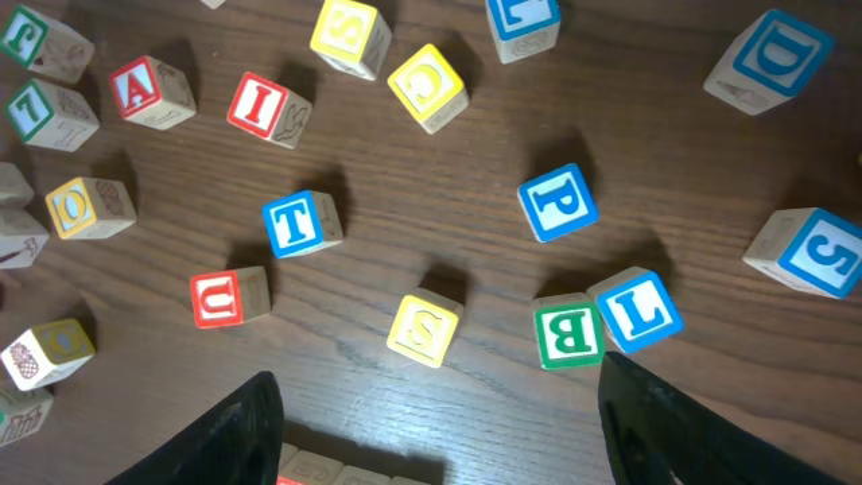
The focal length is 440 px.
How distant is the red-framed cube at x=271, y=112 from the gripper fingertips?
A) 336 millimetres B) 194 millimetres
B
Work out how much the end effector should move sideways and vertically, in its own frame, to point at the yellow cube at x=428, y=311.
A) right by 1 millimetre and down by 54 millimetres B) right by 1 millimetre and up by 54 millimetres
A
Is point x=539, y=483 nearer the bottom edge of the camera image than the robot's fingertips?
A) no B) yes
B
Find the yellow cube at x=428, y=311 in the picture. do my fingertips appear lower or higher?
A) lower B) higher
A
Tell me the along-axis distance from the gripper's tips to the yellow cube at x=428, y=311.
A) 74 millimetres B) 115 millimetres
B
